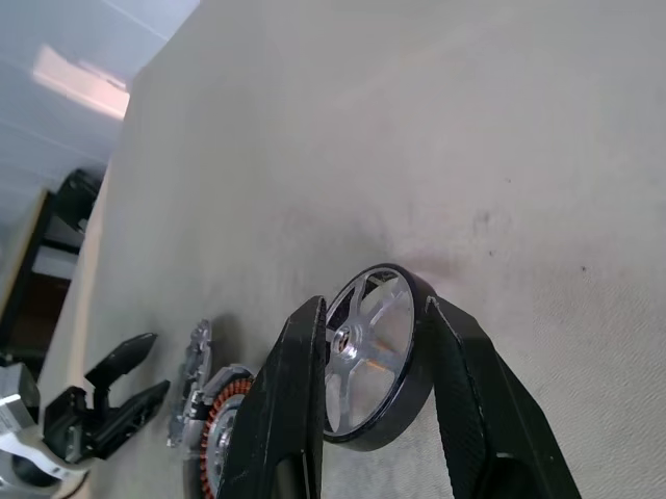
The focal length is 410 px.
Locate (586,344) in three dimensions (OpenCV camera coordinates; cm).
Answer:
(8.6, 3.2, 13.6)

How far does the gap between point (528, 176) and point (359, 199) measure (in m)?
0.10

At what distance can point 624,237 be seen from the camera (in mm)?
137

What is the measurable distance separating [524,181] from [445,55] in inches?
3.76

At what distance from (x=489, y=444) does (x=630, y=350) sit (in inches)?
3.74

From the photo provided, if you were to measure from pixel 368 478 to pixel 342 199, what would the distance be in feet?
0.49

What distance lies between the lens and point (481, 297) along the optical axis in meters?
0.17

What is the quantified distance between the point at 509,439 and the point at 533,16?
20.1 cm

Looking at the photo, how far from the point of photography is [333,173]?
26.5 centimetres

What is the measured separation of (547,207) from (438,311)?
0.10m

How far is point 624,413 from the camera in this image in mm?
123

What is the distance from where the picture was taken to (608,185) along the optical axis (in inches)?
5.72

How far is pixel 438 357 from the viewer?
0.289ft

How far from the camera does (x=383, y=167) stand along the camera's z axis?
9.23 inches

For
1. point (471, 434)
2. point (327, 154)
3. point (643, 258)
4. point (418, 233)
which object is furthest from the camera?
point (327, 154)

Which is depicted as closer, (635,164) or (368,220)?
(635,164)

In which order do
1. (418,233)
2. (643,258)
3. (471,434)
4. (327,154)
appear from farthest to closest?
(327,154) → (418,233) → (643,258) → (471,434)

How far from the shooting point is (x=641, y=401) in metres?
0.12

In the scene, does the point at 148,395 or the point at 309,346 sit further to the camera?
the point at 148,395

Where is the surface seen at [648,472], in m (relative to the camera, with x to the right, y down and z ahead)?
(0.091, 0.063, 0.115)

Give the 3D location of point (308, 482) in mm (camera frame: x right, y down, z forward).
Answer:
(-3, 35, 61)

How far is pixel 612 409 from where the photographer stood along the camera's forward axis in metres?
0.12

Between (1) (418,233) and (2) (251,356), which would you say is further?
(2) (251,356)
